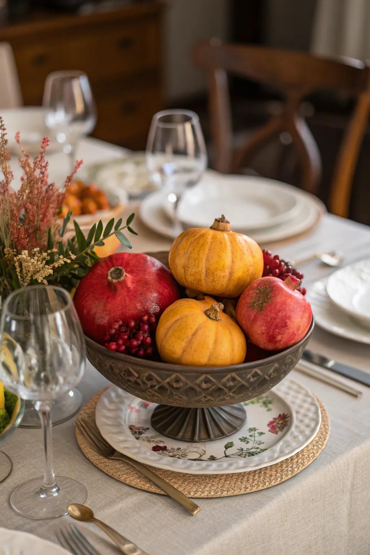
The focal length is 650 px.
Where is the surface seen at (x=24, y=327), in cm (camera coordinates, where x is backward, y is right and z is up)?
(-57, -14, -4)

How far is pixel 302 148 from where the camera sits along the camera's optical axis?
1.92m

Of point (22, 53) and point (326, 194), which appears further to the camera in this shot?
point (22, 53)

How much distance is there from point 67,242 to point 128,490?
1.06ft

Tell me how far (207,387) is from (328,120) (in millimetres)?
1945

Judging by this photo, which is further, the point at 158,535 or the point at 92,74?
the point at 92,74

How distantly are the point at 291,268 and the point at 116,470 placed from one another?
31 cm

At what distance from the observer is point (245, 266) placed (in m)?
0.73

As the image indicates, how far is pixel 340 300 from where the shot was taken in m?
1.00

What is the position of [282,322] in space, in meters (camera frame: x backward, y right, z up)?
(-0.67, 0.10, -0.05)

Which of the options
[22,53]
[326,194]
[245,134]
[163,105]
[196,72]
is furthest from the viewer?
[196,72]

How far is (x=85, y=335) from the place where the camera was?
2.36 ft

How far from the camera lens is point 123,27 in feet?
12.9

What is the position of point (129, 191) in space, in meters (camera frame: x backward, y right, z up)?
(-1.50, -0.13, 0.20)

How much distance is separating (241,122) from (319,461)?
2.63 metres

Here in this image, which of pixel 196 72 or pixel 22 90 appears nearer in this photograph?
pixel 22 90

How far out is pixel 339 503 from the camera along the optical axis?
0.74 metres

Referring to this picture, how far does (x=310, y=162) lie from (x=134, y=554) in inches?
59.4

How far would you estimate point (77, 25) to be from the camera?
3727 mm

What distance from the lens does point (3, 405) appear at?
0.72 metres

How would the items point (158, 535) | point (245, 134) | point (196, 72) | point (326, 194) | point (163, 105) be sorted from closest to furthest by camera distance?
point (158, 535), point (326, 194), point (245, 134), point (163, 105), point (196, 72)

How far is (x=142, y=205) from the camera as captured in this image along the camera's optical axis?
1.38m

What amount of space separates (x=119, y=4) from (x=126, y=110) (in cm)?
63
